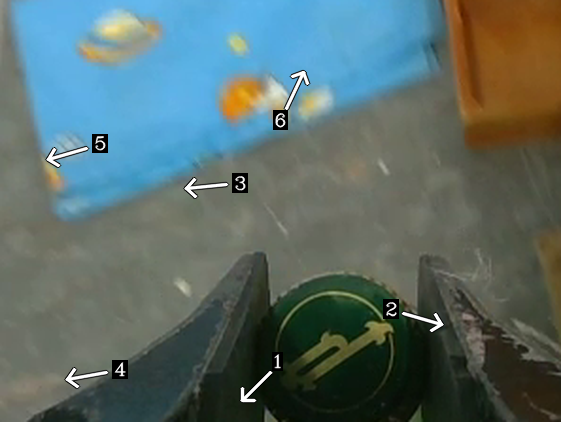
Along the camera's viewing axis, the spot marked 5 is 19.7 inches out.
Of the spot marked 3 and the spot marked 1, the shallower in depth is the spot marked 1.
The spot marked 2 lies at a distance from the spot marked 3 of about 15.3 inches.
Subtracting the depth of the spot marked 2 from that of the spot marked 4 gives 14.3 inches.
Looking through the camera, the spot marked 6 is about 18.7 inches away.
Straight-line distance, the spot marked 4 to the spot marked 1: 16.4 inches.
